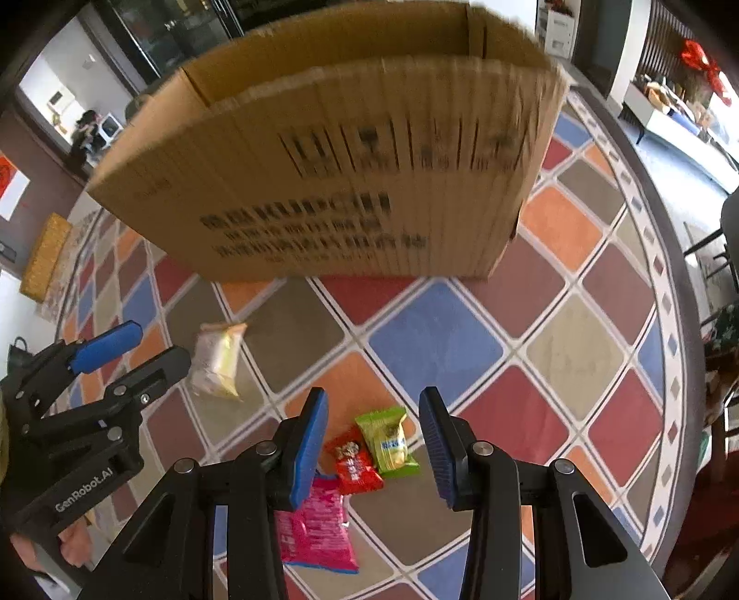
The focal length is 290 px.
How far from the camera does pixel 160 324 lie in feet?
0.746

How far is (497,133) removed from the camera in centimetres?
7.0

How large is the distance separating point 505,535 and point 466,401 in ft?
0.412

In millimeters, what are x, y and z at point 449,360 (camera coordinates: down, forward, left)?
(27, 175, -48)

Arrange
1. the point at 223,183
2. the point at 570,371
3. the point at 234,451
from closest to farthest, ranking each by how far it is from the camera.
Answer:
the point at 223,183, the point at 570,371, the point at 234,451

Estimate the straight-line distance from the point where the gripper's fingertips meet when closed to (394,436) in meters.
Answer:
0.040

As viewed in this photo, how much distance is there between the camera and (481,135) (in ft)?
0.236

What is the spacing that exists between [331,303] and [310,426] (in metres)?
0.122

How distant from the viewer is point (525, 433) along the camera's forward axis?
0.151m

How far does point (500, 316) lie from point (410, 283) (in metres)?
0.066

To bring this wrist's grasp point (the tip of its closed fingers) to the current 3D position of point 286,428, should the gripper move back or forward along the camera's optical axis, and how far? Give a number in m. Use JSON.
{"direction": "back", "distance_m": 0.041}

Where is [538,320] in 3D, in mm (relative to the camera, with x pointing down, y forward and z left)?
(1, 171, -113)

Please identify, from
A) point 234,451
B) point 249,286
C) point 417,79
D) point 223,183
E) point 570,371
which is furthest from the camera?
point 249,286

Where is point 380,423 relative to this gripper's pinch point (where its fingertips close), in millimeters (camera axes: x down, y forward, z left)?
(25, 30, -3)

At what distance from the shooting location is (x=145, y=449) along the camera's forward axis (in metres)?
0.190

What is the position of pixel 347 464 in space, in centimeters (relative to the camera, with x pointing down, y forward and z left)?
(8.4, 14.9, 1.5)

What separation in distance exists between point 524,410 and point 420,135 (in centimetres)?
16.3

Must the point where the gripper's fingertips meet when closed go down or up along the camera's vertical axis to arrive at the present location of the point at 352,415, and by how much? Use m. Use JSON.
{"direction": "down", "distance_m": 0.026}

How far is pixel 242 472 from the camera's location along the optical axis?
0.206ft

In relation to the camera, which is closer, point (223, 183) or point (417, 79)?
point (417, 79)

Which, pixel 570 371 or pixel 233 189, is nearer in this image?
pixel 233 189

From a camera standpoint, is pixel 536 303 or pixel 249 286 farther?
pixel 249 286

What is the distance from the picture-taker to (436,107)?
0.211 ft

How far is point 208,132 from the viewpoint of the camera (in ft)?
0.234

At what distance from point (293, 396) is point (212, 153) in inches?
6.08

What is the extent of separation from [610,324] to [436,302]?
14.0cm

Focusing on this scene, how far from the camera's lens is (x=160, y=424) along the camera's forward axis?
0.640 feet
